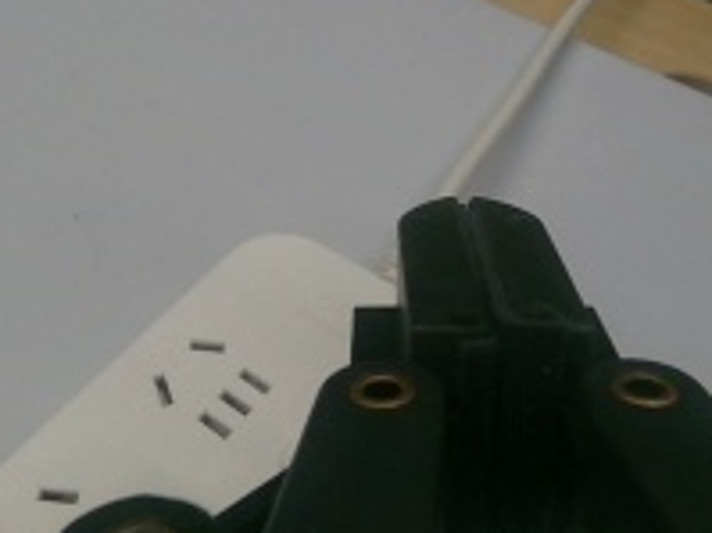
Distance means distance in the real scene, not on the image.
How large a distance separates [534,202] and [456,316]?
178 millimetres

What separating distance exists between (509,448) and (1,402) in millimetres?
159

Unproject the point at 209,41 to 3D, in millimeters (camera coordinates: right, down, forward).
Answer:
(-55, -85, 290)

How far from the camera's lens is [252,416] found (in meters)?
0.166

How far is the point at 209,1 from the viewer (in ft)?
1.002

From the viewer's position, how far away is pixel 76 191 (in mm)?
241

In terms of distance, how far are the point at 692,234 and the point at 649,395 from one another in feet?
0.627

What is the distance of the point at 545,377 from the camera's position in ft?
0.254

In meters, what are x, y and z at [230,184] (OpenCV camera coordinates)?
(-0.039, -0.026, 0.247)

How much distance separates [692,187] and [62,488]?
0.211 metres

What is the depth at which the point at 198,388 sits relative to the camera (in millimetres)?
170

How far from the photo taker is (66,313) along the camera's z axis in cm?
21.5

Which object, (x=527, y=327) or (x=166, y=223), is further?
(x=166, y=223)

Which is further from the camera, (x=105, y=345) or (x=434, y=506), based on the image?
(x=105, y=345)

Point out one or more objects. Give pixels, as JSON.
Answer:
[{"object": "cable", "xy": [524, 87]}]

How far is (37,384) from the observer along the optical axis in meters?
0.202

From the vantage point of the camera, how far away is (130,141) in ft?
0.837

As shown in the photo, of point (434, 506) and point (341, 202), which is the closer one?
point (434, 506)
